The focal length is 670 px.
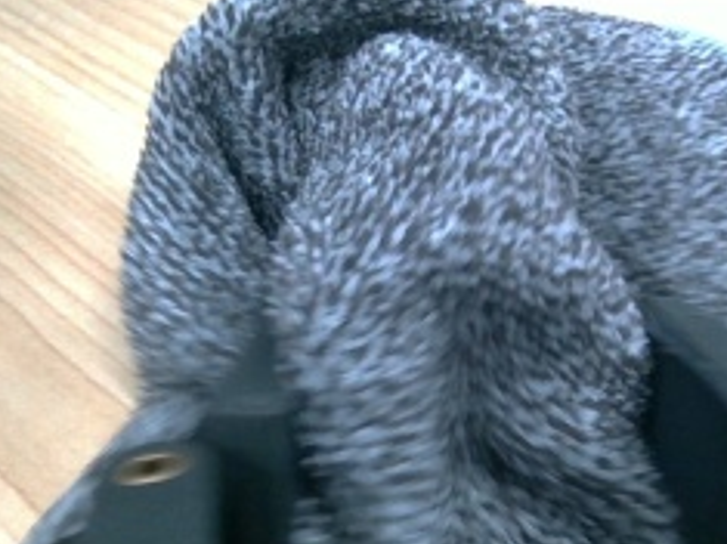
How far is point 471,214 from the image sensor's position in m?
0.08

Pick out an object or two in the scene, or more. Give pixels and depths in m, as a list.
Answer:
- cloth (456,248): 0.081 m

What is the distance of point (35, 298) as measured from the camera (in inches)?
5.96

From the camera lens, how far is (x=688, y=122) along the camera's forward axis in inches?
5.52

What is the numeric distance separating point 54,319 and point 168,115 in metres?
0.06

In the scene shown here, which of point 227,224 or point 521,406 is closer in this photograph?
point 521,406

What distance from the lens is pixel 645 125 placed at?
140 millimetres

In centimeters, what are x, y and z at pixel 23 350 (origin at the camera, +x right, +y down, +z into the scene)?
(-7.0, 1.7, 14.5)

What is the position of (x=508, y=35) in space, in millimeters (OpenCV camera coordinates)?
(21, -33, 94)

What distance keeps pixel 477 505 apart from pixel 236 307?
4.8 centimetres

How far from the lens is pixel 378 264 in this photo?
0.08 m

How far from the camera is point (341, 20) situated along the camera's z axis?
98 millimetres

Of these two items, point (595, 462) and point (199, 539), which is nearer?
point (199, 539)

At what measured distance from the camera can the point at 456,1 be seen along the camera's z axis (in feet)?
0.31

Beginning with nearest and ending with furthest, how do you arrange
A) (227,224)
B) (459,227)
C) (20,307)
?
(459,227) → (227,224) → (20,307)

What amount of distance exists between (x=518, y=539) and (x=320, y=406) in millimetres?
33

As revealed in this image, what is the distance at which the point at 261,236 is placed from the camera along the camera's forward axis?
110mm

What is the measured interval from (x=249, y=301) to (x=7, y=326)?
0.07 meters
